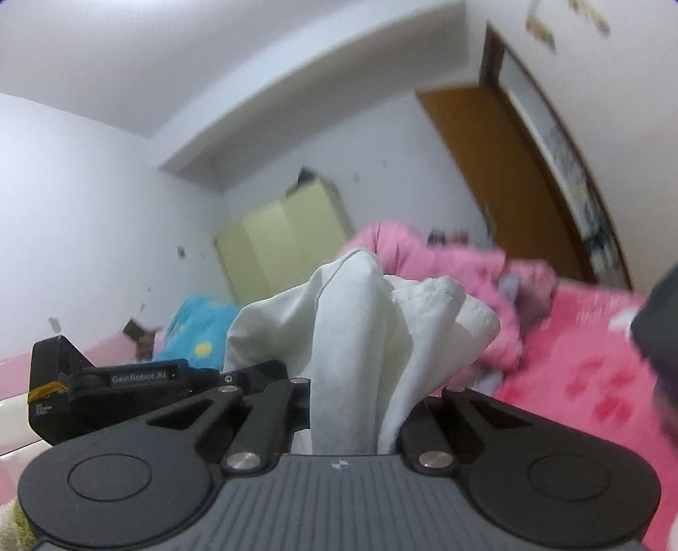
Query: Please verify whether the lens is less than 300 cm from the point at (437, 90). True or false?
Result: true
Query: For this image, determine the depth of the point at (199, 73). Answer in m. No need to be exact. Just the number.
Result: 2.00
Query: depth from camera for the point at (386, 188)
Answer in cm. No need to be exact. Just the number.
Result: 258
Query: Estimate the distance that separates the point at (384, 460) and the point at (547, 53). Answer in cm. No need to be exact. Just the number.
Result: 198
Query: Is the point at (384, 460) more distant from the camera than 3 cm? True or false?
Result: true
